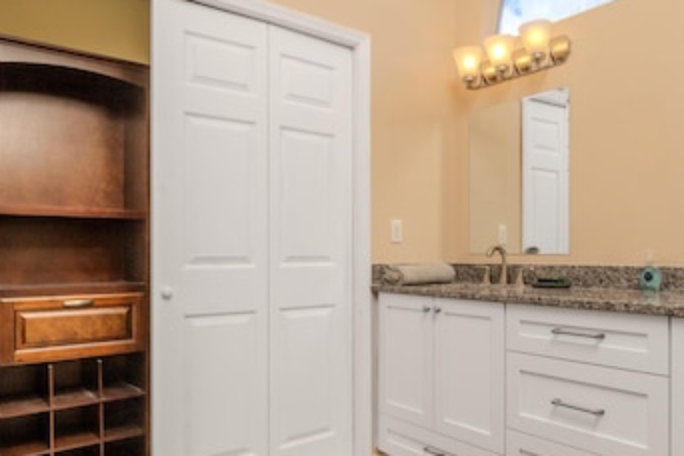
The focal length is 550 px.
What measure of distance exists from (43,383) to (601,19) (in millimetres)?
3239

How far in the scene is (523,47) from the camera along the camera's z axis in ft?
9.05

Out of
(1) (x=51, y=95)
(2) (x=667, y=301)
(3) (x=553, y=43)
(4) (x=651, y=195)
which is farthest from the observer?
(1) (x=51, y=95)

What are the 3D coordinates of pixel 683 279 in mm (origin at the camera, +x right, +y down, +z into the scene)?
(1399, 207, 2076)

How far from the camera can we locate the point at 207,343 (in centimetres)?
237

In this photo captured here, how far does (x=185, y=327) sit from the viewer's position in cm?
233

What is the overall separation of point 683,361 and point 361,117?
186 cm

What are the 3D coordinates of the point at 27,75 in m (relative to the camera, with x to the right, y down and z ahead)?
(-1.58, -0.77, 3.09)

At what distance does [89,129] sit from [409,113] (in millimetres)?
1743

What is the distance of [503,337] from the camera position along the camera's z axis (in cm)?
207

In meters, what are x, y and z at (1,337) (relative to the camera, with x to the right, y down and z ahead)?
(-1.43, 0.47, 2.51)

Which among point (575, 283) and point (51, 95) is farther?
point (51, 95)

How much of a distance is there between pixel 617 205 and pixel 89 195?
2.73 meters

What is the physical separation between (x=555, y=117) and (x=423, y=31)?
37.2 inches

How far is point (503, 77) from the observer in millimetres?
2890

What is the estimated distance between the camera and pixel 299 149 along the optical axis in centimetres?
264

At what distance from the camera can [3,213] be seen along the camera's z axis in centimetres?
262

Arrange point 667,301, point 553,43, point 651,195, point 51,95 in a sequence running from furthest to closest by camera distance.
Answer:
point 51,95 > point 553,43 > point 651,195 > point 667,301

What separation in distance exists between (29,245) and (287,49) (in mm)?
1677

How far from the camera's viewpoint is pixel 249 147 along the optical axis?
2.49m

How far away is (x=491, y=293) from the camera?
2.16 metres

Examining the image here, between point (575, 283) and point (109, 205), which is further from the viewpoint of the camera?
point (109, 205)

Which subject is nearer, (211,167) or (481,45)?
(211,167)
